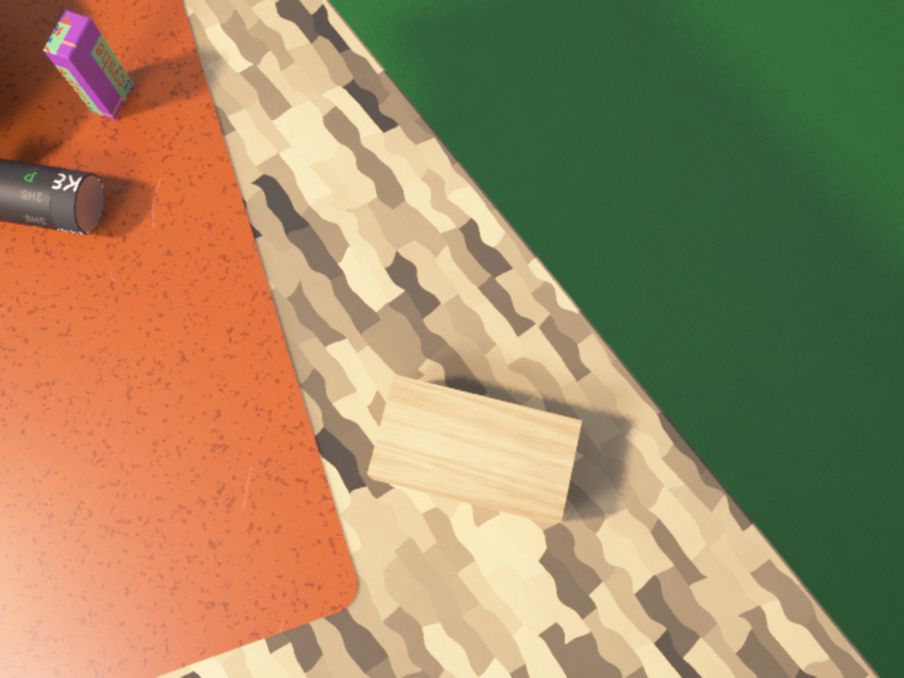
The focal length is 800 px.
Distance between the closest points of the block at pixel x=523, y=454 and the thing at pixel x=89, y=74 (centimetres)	22.2
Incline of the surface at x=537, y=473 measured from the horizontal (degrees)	0
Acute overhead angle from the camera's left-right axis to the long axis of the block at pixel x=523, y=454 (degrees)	14
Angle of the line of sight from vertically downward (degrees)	14
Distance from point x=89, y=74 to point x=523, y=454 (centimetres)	29.5
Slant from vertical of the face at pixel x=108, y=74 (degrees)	0
